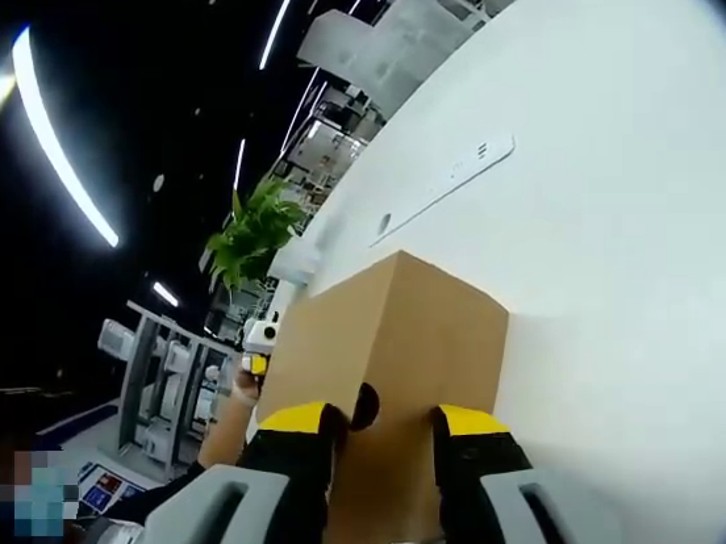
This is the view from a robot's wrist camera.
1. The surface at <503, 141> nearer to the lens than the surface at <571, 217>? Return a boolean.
false
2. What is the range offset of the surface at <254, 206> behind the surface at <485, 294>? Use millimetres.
575 mm
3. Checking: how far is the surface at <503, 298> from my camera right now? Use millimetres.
176 mm
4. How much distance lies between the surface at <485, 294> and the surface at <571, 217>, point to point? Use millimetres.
83 mm
